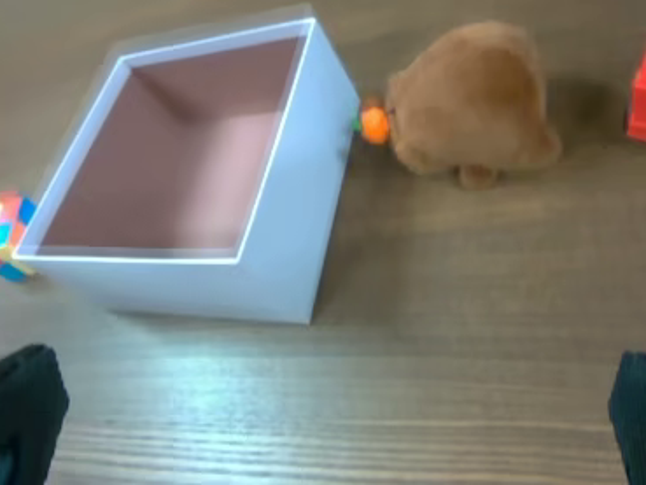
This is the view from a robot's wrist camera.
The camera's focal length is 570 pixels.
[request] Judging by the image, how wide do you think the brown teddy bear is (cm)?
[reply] 12cm
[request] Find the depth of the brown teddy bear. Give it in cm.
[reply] 33cm
